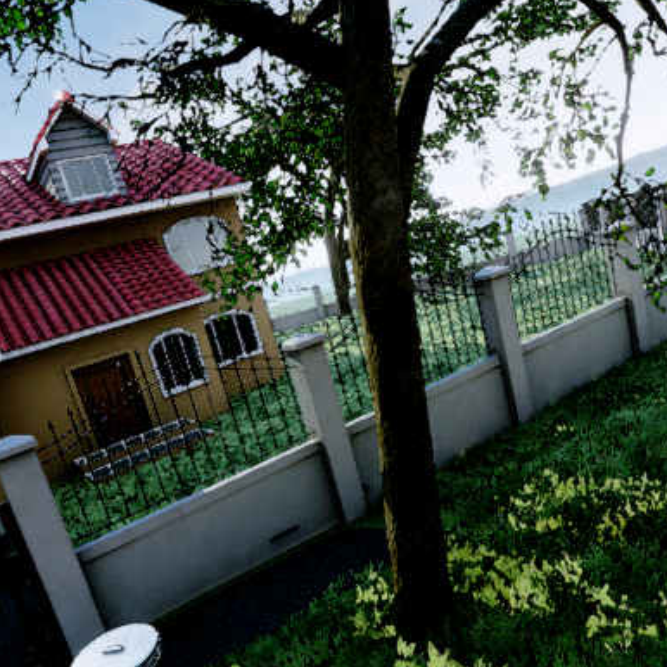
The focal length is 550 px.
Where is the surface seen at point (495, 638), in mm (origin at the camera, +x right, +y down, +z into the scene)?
(1283, 2465, 4373)

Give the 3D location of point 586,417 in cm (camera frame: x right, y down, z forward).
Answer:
(381, 135, 899)

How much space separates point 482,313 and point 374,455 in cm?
315

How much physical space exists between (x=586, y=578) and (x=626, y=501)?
134cm

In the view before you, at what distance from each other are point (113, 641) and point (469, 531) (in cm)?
390

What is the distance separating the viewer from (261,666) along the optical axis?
4584mm

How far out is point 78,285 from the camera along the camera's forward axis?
14.0 m

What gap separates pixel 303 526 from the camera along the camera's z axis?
22.9 feet

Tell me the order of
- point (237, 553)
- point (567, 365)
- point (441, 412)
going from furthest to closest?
1. point (567, 365)
2. point (441, 412)
3. point (237, 553)

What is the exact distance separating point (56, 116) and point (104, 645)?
1482 cm

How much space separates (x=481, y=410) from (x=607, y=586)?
14.3 feet

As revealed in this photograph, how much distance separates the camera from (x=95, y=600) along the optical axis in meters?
5.36

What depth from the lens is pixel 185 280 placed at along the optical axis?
14956mm

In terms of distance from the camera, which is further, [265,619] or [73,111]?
[73,111]

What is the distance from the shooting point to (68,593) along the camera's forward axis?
5101mm

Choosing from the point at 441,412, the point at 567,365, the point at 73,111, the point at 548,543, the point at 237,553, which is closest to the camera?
the point at 548,543

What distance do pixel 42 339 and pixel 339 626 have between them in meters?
10.4

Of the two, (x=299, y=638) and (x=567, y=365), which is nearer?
(x=299, y=638)

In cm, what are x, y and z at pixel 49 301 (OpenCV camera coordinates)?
(-719, -79, 1332)

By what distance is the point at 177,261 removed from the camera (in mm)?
16837

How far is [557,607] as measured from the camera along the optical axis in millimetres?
4566

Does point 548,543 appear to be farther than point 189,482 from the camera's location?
No

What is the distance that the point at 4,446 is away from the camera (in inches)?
193
